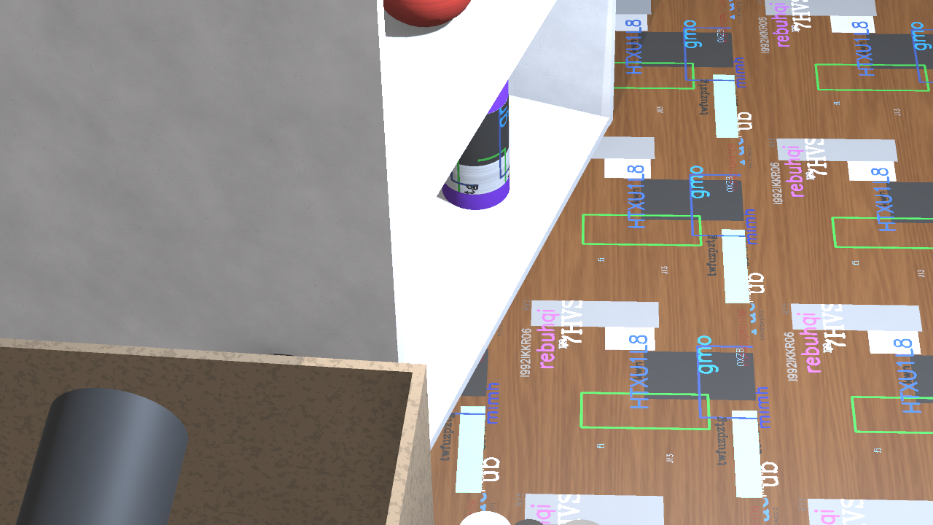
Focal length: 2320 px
depth reading for the spot at (493, 448):
1.52 m.
the spot at (731, 84) z distance from camera:
1.80 m.
the spot at (497, 179) to the spot at (130, 344) dist:
0.32 m.
camera range to the spot at (135, 473):
1.21 m.
closer to camera (the spot at (368, 175) vs the spot at (592, 327)):
The spot at (368, 175).
depth reading for the spot at (497, 179):
1.67 m.
